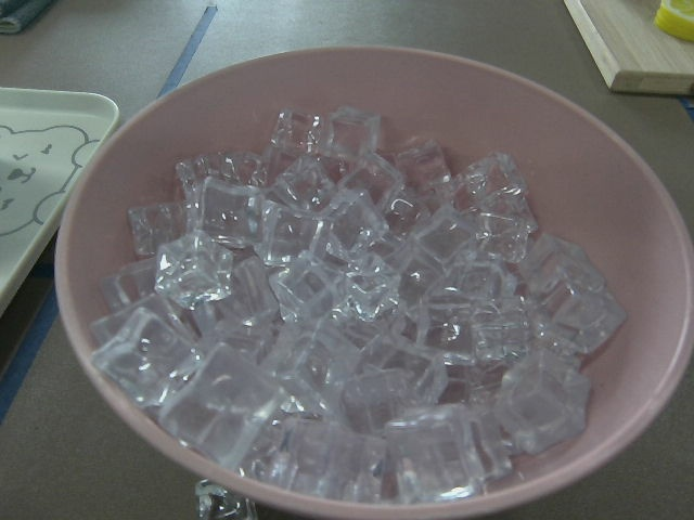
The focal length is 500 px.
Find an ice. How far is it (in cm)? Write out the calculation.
Pixel: (193, 265)
Edges: (191, 308), (197, 231)
Span in the image = sqrt((197 - 191)**2 + (308 - 231)**2) = 77 px
Actual span ~ 2.6 cm
Distance = focal length * actual span / span in the image = 500 * 2.6 / 77 = 16.9 cm
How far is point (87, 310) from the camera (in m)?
0.141
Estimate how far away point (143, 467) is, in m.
0.202
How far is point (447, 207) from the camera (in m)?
0.221
